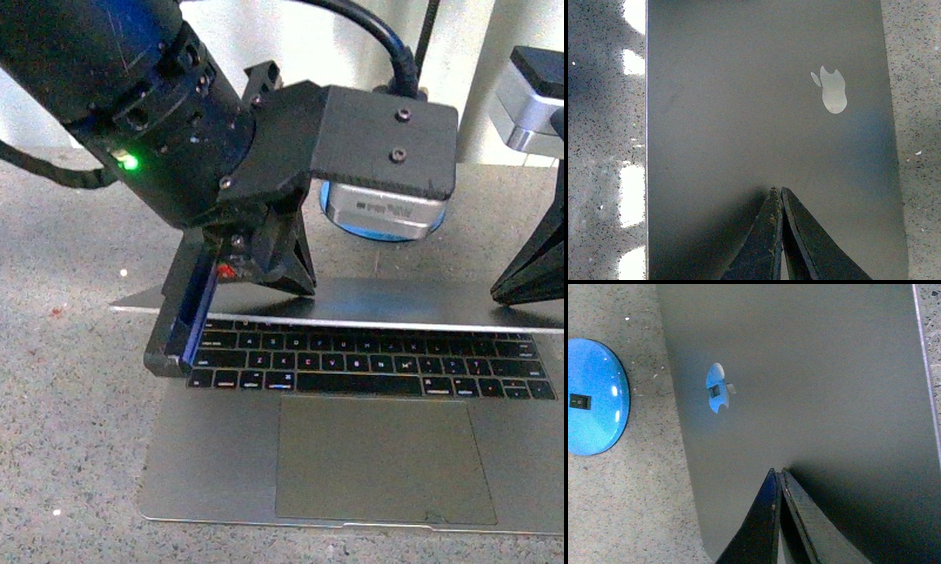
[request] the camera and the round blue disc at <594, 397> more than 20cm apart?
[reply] Yes
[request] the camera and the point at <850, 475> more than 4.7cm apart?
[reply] Yes
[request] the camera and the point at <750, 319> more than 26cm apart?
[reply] No
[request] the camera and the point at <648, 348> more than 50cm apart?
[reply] No
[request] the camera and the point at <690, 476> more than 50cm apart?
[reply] No
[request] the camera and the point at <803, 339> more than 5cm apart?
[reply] Yes
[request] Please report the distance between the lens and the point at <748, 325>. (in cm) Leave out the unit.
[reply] 10.7
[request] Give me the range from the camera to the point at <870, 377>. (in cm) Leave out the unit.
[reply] 6.9
